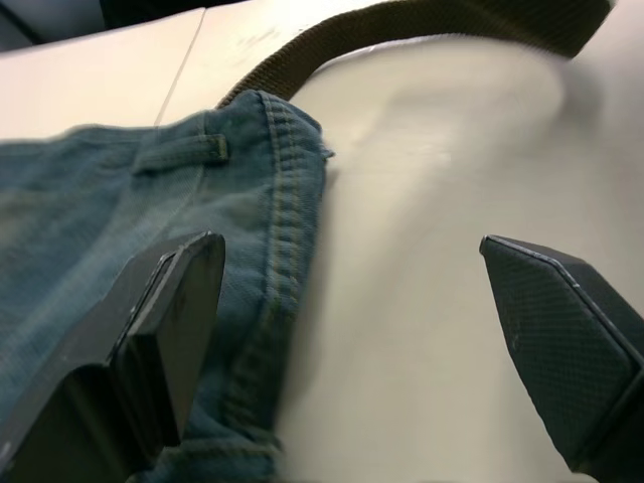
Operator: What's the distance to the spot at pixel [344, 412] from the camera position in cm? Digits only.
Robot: 13
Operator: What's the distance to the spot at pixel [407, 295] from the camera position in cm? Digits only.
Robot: 15
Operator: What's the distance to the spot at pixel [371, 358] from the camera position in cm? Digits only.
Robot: 14
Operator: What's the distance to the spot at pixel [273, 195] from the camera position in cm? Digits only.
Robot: 16
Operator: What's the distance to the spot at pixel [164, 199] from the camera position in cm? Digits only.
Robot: 19
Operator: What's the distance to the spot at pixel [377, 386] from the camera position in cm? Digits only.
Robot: 13
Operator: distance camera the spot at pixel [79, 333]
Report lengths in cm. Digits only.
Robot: 6
